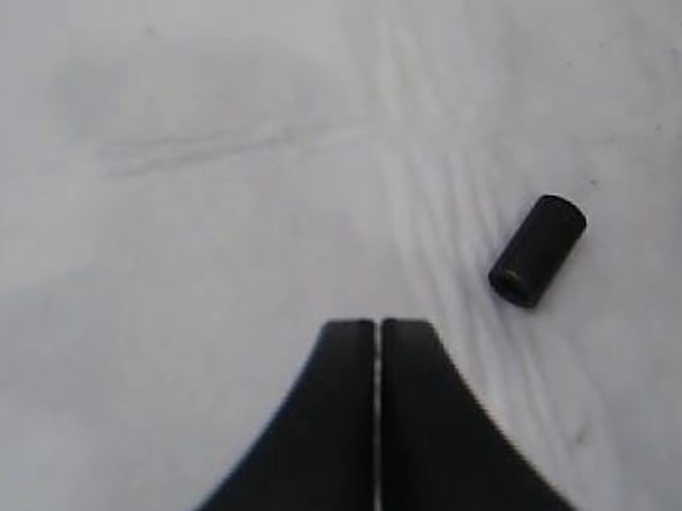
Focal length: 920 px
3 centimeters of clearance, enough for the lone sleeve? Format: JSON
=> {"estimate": true}
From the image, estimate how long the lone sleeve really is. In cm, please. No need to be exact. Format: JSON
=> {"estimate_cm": 4}
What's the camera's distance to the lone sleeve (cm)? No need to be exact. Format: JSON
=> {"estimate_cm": 28}
